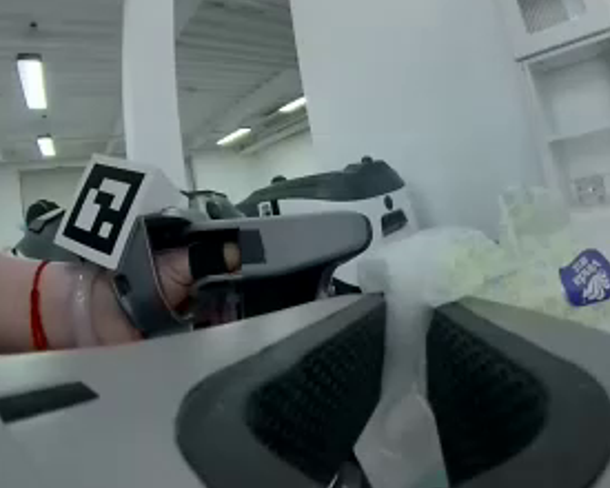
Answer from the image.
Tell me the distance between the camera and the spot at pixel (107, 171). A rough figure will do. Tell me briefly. I'd say 21 cm.
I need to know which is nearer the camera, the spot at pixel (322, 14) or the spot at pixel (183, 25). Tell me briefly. That's the spot at pixel (322, 14).
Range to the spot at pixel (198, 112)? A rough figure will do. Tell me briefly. I'd estimate 470 cm.
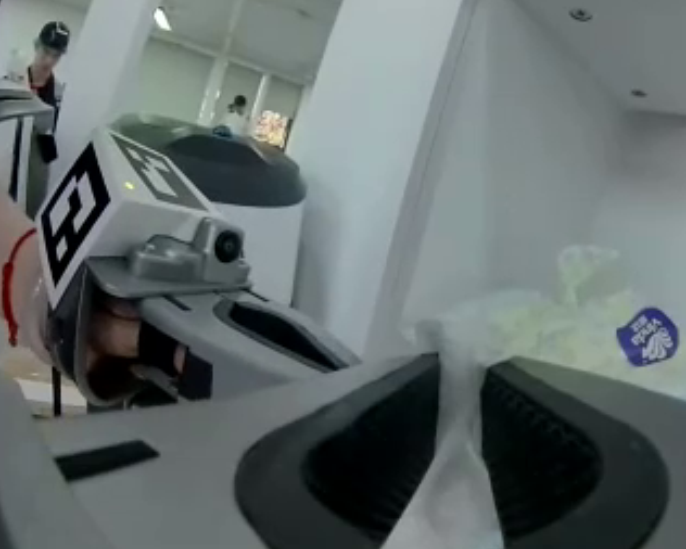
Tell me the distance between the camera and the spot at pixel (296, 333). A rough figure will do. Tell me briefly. I'd say 18 cm.
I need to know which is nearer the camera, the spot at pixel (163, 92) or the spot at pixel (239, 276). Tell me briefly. That's the spot at pixel (239, 276).
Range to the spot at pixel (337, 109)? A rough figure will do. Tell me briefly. I'd estimate 105 cm.
